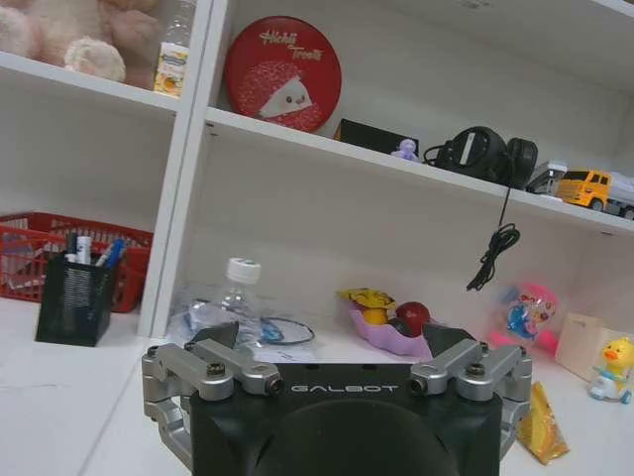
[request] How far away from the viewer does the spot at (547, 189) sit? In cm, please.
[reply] 75.5 cm
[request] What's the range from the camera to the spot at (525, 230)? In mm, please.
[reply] 958 mm
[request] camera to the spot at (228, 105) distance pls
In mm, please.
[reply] 737 mm
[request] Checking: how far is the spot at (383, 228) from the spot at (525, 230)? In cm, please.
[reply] 37.5 cm
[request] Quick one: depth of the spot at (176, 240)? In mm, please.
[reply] 559 mm
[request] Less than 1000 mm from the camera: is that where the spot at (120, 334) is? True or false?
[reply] true
